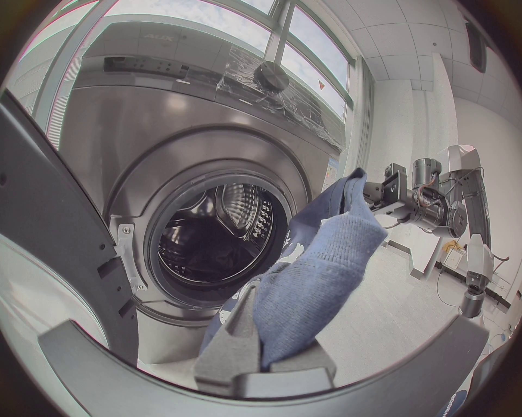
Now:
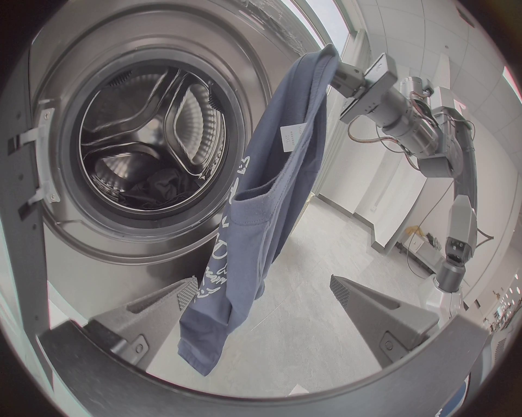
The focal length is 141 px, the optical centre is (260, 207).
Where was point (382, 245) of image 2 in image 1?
[421, 271]
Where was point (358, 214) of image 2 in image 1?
[393, 241]
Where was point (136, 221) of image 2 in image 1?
[206, 292]
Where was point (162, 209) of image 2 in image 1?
[224, 279]
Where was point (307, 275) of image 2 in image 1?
[347, 316]
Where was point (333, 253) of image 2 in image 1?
[372, 290]
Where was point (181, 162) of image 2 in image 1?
[227, 228]
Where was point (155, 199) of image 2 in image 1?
[218, 271]
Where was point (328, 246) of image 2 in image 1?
[366, 283]
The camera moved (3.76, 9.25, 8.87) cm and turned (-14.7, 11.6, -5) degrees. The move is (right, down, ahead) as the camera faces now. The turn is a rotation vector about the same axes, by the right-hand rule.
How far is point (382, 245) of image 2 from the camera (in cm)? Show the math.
Match in image 1: (421, 271)
Lens distortion: too large to triangulate
Estimated depth ≈ 127.2 cm
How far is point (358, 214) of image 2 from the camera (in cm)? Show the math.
Match in image 1: (393, 241)
Lens distortion: too large to triangulate
Estimated depth ≈ 208.7 cm
